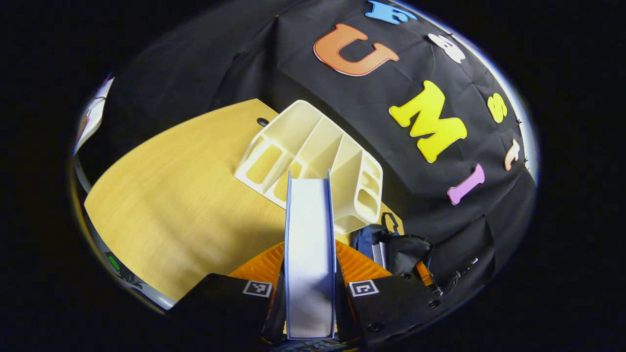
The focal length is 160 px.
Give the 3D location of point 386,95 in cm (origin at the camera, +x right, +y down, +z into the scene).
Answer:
(29.0, -37.1, 47.5)

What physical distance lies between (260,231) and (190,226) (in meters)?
0.139

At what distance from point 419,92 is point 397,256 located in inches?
27.93

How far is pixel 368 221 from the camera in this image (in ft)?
1.061

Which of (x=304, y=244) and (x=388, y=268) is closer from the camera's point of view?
(x=304, y=244)

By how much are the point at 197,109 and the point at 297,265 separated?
33.78 inches

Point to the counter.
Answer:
(171, 205)

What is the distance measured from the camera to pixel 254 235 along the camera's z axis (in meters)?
0.267

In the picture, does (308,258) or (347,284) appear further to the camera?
(308,258)

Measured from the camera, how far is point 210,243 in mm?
202

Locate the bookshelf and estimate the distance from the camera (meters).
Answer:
(313,156), 0.480 meters

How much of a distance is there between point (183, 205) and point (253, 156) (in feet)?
0.733

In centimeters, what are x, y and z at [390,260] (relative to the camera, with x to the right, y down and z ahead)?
(25.9, 31.0, 39.6)

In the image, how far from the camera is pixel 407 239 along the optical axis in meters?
0.402

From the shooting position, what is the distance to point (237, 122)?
1.326 ft

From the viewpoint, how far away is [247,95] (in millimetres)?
576

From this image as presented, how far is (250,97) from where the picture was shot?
581 millimetres

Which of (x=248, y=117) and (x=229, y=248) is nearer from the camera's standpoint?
(x=229, y=248)

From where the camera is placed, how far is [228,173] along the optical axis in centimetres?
30.5
